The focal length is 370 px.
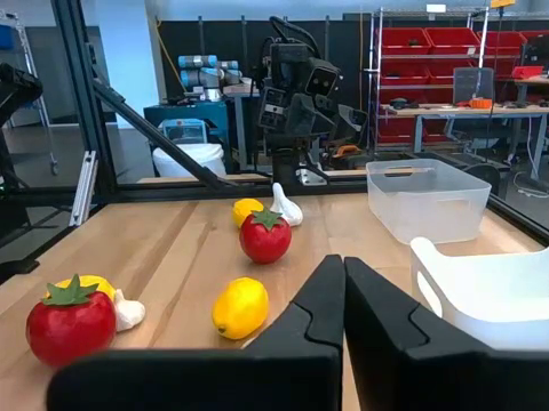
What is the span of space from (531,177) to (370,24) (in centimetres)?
227.9

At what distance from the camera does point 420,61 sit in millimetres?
3838

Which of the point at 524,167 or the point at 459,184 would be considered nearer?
the point at 459,184

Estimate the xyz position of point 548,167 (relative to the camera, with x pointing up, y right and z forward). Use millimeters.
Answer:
(420, 2996, 3765)

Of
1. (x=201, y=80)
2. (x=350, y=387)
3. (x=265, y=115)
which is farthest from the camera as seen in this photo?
(x=201, y=80)

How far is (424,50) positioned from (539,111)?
1354mm

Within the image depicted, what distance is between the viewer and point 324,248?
0.531 meters

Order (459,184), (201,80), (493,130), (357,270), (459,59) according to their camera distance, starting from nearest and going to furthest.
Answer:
(357,270) < (459,184) < (201,80) < (493,130) < (459,59)

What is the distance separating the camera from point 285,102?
0.538 meters

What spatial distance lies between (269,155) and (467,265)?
0.470 meters

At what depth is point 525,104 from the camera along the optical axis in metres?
3.304

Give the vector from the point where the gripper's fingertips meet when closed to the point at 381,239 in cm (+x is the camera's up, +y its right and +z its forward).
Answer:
(-3.2, 14.1, 44.0)

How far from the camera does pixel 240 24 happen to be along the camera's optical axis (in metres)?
3.916

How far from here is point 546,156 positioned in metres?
3.787

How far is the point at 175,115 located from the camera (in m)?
2.816

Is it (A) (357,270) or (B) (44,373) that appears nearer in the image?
(A) (357,270)

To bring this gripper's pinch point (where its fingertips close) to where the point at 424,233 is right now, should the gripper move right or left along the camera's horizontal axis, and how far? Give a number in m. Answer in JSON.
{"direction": "right", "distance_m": 0.195}

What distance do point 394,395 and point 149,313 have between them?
392 millimetres

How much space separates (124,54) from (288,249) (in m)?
4.431

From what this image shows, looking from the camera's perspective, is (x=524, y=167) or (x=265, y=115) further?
(x=524, y=167)

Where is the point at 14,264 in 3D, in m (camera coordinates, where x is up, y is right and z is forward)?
(-0.079, -0.347, 0.528)

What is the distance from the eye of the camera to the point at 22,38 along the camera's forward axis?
12.922ft

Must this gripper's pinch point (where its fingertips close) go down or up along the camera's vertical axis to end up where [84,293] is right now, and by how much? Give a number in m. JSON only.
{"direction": "down", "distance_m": 0.060}

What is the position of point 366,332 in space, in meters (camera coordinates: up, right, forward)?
(-0.027, 0.019, 0.076)

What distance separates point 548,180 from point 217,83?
3225 mm

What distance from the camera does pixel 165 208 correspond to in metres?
0.737

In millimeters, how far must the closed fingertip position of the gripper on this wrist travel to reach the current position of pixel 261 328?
283
